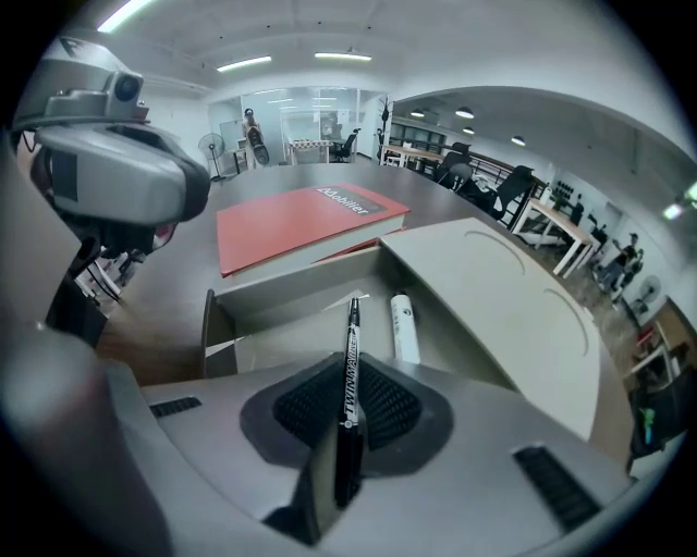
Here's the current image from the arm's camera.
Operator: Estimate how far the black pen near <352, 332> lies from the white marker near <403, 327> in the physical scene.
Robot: 0.039 metres
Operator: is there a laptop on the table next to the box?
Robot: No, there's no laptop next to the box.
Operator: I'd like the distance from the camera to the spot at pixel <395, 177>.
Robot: 0.521 metres
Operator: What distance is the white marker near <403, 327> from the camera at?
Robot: 0.110 metres
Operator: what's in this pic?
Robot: A gripper's fisheye view of a black marker held over an open box on a table, with a red book behind it and an office in the background.
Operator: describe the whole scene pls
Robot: A gripper is holding a black marker at an open grey box that has a white cylindrical item inside, with the box's pale lid or a similar panel to the right. A thick red book lies behind the box on a dark table, and part of a grey robot arm is on the left. The background is a bright office with desks, black chairs, fans and a few people on the right.
